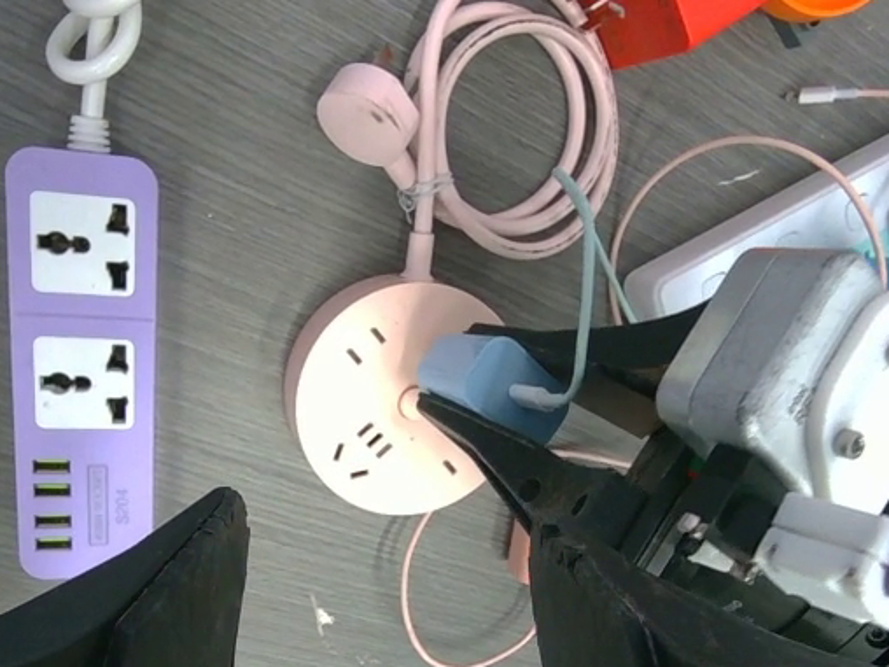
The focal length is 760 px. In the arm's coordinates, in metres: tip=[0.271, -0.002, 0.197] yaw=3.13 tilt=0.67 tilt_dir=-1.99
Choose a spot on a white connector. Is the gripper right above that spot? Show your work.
White connector: at (828, 550)
Spot straight below the gripper: (262, 354)
Error right in the picture ≈ 0.062 m
Error up in the picture ≈ 0.005 m (measured parallel to the ground, though from here the point appears below the landing spot)
Picture right, in the arm's axes = (cos(yaw), sin(yaw)) = (cos(3.13), sin(3.13)) = (-1.000, 0.012)
Picture up, in the arm's axes = (-sin(yaw), cos(yaw)) = (-0.012, -1.000)
Move = error right × picture right + error up × picture up = 0.062 × (-1.000, 0.012) + 0.005 × (-0.012, -1.000) = (-0.062, -0.004) m
Target = tip + move = (0.271, -0.002) + (-0.062, -0.004) = (0.209, -0.006) m
Length of the move = √((-0.062)² + (-0.004)²) = 0.062 m
Lined up (within 0.02 m)? 0.062 ≥ 0.02, so no
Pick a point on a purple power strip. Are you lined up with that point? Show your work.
Purple power strip: at (81, 196)
Spot straight below the gripper: (262, 354)
Error right in the picture ≈ -0.063 m
Error up in the picture ≈ 0.063 m
Picture right, in the arm's axes = (cos(yaw), sin(yaw)) = (cos(3.13), sin(3.13)) = (-1.000, 0.012)
Picture up, in the arm's axes = (-sin(yaw), cos(yaw)) = (-0.012, -1.000)
Move = error right × picture right + error up × picture up = -0.063 × (-1.000, 0.012) + 0.063 × (-0.012, -1.000) = (0.062, -0.064) m
Target = tip + move = (0.271, -0.002) + (0.062, -0.064) = (0.333, -0.066) m
Length of the move = √(0.062² + (-0.064)²) = 0.089 m
Lined up (within 0.02 m)? 0.089 ≥ 0.02, so no
